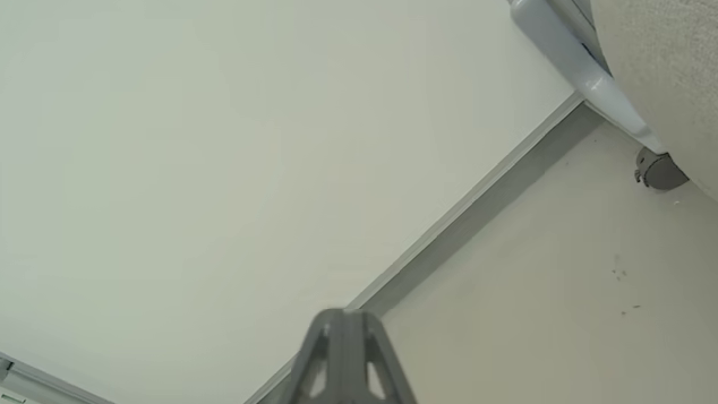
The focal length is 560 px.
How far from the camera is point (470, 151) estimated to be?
83.9 cm

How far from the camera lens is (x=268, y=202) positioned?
0.842 metres

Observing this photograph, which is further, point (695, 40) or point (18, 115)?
point (18, 115)

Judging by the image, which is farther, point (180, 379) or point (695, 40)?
point (180, 379)

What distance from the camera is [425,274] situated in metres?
0.955

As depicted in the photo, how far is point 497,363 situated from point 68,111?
0.662 m

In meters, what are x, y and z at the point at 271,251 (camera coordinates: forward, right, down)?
(0.883, -0.141, 0.080)

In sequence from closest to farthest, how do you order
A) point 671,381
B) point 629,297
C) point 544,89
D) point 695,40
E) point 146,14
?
point 695,40 < point 671,381 < point 629,297 < point 146,14 < point 544,89

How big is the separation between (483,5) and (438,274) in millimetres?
410

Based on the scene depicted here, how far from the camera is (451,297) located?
0.873 meters

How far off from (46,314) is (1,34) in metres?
0.450

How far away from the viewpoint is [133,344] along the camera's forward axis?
0.938 m

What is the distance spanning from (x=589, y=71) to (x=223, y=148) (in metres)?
0.503

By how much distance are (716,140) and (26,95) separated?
758mm

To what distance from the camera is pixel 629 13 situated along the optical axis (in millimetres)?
405

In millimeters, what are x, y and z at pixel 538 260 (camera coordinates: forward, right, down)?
(774, 245, 82)

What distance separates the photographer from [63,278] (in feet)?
2.822

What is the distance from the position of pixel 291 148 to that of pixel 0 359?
638 millimetres

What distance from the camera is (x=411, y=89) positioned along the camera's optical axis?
788mm

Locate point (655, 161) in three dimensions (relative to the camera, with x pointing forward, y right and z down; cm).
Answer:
(66.6, 33.8, -4.5)

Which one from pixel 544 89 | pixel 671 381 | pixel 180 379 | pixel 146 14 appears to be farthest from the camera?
pixel 180 379

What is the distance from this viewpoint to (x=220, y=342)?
3.140 feet

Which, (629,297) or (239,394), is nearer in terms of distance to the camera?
(629,297)
